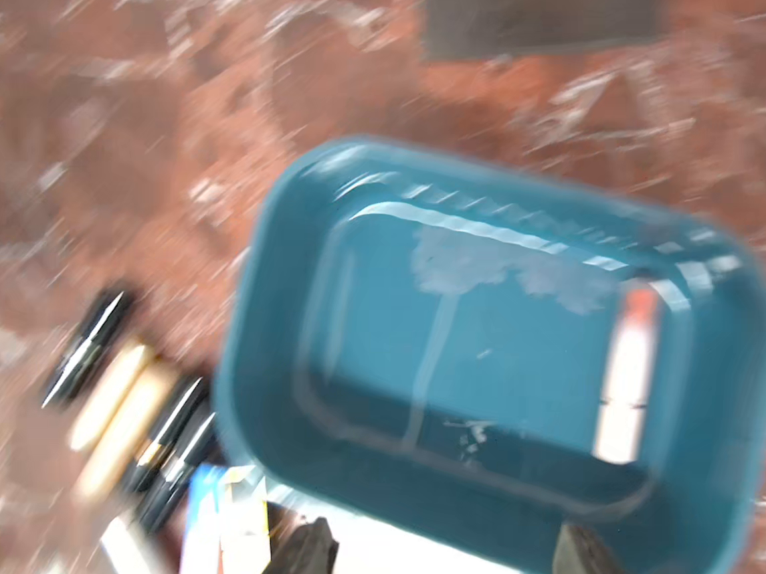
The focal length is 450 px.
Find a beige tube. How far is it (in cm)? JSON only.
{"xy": [136, 354], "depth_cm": 27.8}
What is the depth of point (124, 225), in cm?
30.0
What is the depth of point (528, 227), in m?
0.26
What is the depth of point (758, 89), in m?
0.26
